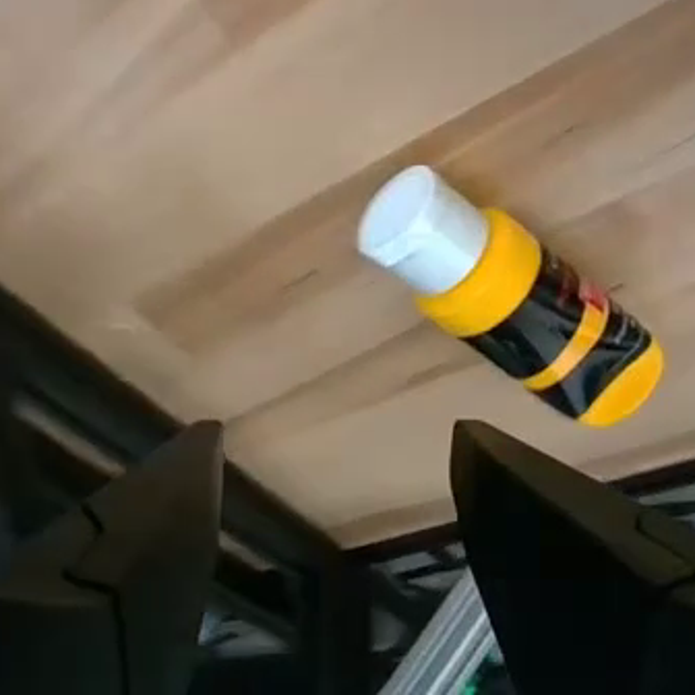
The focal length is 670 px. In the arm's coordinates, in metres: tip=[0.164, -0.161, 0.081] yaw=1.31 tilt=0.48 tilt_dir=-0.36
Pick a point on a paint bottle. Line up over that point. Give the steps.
Paint bottle: at (514, 303)
Spot straight below the gripper: (340, 138)
Offset right in the image: about 0.046 m
Offset up in the image: about -0.029 m
Image right, in the arm's axes = (cos(yaw), sin(yaw)) = (cos(1.31), sin(1.31)) = (0.258, 0.966)
Image up, in the arm's axes = (-sin(yaw), cos(yaw)) = (-0.966, 0.258)
Move = offset right * image right + offset up * image up = 0.046 * (0.258, 0.966) + (-0.029) * (-0.966, 0.258) = (0.040, 0.037) m
New position = tip + move = (0.164, -0.161) + (0.040, 0.037) = (0.204, -0.124) m
Length of the move = sqrt(0.040^2 + 0.037^2) = 0.054 m
Lined up already (within 0.02 m)? 0.054 >= 0.02, so no
